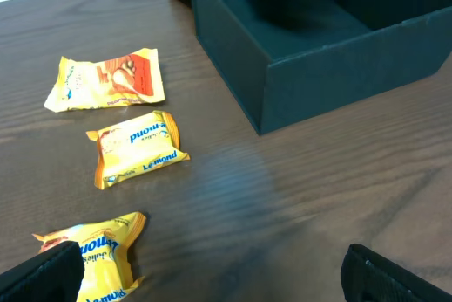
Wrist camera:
> Which side of the image should the box at (307,55) move toward to become horizontally centred?
[A] left
[B] right
[A] left
> Getting the box at (307,55) to the yellow packet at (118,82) means moving it which way on screen, right or left?
[A] left
[B] right
[A] left
